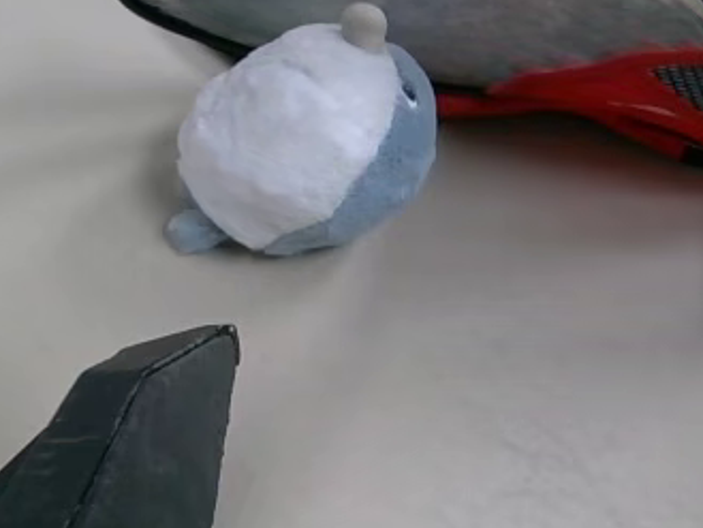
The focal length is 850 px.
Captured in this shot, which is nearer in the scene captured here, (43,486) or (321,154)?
(43,486)

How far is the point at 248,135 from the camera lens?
0.225m

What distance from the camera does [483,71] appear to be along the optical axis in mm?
263

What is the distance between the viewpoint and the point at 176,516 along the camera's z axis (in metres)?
0.083

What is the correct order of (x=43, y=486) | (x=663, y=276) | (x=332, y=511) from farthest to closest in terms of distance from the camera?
(x=663, y=276)
(x=332, y=511)
(x=43, y=486)

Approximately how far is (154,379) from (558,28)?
18.0 centimetres

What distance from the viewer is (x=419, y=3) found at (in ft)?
0.750

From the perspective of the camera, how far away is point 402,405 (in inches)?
9.12

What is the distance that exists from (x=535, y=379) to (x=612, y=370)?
0.025 meters

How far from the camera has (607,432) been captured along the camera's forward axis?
234mm

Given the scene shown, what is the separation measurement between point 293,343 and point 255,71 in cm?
7.5

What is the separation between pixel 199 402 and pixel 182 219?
16.4cm

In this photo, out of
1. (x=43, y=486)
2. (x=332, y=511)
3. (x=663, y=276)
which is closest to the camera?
(x=43, y=486)

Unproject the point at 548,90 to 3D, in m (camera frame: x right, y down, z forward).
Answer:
(0.064, -0.056, 0.269)

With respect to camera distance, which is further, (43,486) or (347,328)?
(347,328)

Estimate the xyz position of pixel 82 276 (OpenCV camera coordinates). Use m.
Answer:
(-0.076, 0.004, 0.250)

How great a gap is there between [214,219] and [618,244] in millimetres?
135

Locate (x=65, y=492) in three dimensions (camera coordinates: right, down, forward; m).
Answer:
(-0.022, 0.018, 0.067)

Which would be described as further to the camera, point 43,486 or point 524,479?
point 524,479

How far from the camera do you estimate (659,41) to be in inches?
8.51

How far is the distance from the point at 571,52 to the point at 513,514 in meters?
0.129

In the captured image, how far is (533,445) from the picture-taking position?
229 millimetres

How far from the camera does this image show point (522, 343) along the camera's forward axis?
250 mm
